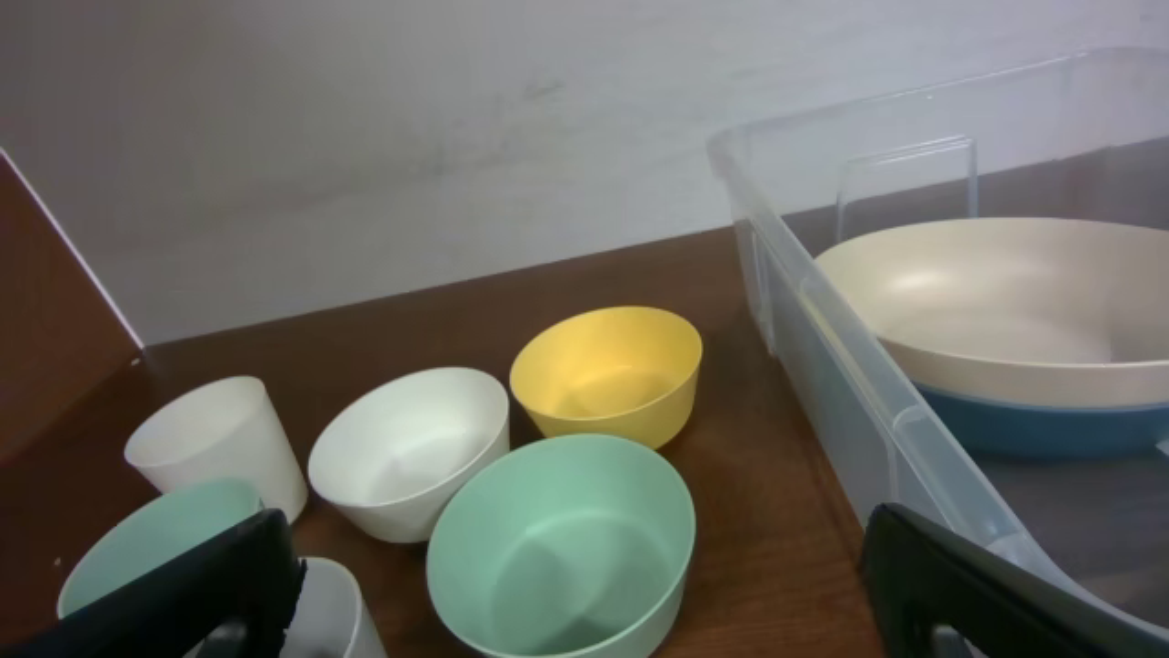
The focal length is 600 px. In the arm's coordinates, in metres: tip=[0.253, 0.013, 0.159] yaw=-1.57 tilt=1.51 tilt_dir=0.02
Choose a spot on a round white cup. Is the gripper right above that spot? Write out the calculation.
Round white cup: at (415, 437)
Spot straight below the gripper: below the image
Offset right in the image ≈ -0.149 m
Offset up in the image ≈ 0.239 m
Image right, in the arm's axes = (cos(yaw), sin(yaw)) = (cos(-1.57), sin(-1.57)) = (0.001, -1.000)
Image up, in the arm's axes = (-sin(yaw), cos(yaw)) = (1.000, 0.001)
Move = offset right × image right + offset up × image up = -0.149 × (0.001, -1.000) + 0.239 × (1.000, 0.001) = (0.239, 0.149) m
New position = tip + move = (0.253, 0.013) + (0.239, 0.149) = (0.492, 0.162) m
Length of the move = √(0.239² + 0.149²) = 0.282 m
Lined up (within 0.02 m)? 0.282 ≥ 0.02, so no
